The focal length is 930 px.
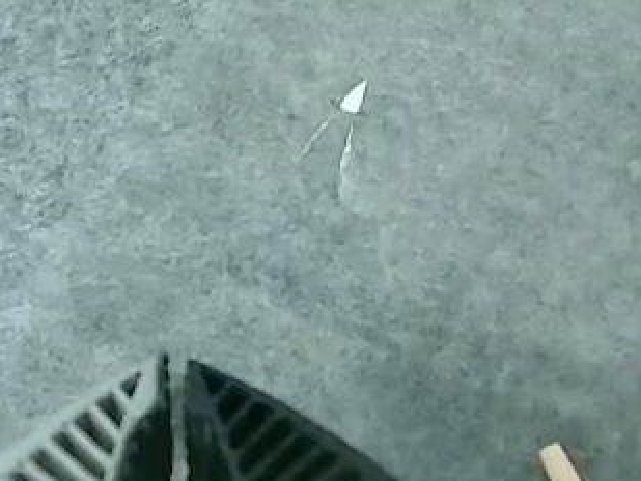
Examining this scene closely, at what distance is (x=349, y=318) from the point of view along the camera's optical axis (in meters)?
0.183

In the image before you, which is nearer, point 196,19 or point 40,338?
point 40,338

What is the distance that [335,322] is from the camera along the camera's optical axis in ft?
0.601

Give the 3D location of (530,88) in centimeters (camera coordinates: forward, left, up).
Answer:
(19.7, -4.3, 3.1)

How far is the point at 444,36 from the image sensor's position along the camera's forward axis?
20.1 centimetres

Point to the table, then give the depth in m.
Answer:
(515, 44), 0.200 m

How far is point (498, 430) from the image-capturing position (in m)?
0.176

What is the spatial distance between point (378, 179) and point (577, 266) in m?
0.042

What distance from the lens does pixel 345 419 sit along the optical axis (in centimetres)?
17.7

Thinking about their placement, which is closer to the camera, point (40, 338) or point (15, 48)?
point (40, 338)

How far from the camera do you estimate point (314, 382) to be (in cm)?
18.0

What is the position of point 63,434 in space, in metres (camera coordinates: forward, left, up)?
(0.110, 0.031, -0.023)

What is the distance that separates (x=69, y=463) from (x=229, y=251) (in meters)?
0.088

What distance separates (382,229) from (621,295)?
4.6 centimetres

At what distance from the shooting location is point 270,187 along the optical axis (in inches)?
7.57

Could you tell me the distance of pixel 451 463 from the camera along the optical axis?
0.174m
